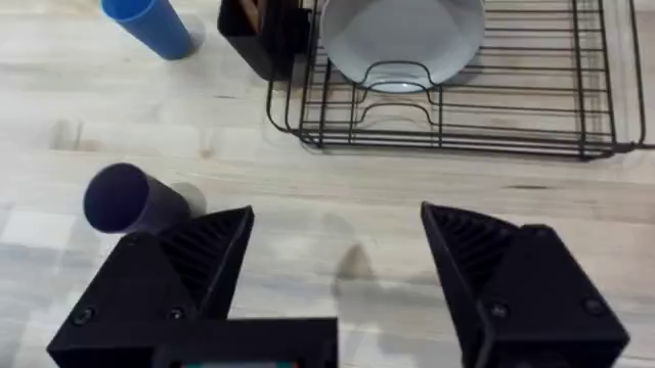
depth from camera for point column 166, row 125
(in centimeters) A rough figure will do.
53 cm.
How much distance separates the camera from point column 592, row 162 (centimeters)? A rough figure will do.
44 cm.
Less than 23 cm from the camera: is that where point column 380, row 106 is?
Nope.
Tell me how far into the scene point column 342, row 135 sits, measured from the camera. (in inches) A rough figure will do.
19 in.
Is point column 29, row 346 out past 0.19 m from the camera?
Yep.
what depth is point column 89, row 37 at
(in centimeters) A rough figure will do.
58 cm.
